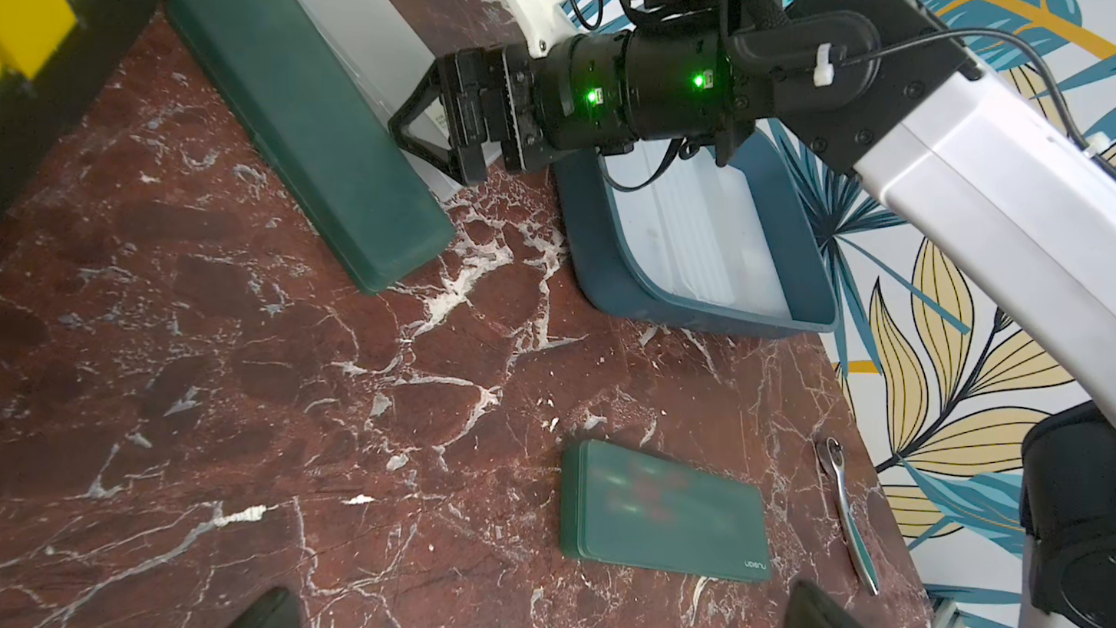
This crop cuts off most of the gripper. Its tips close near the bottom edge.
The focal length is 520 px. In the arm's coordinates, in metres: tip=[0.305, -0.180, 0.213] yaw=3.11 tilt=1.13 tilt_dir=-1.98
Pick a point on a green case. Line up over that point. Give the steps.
Green case: pixel (319, 136)
Spot straight below the gripper: (267, 620)
Gap right in the picture ≈ -0.036 m (measured parallel to the ground, though from here the point appears right of the landing spot)
Gap up in the picture ≈ 0.235 m
Picture right, in the arm's axes = (cos(yaw), sin(yaw)) = (cos(3.11), sin(3.11)) = (-1.000, 0.032)
Picture up, in the arm's axes = (-sin(yaw), cos(yaw)) = (-0.032, -1.000)
Move = gap right · picture right + gap up · picture up = -0.036 · (-1.000, 0.032) + 0.235 · (-0.032, -1.000) = (0.028, -0.236) m
Goal = tip + move = (0.305, -0.180) + (0.028, -0.236) = (0.333, -0.416) m
Length of the move = √(0.028² + (-0.236)²) = 0.238 m
Lined up already (within 0.02 m)? 0.238 ≥ 0.02, so no
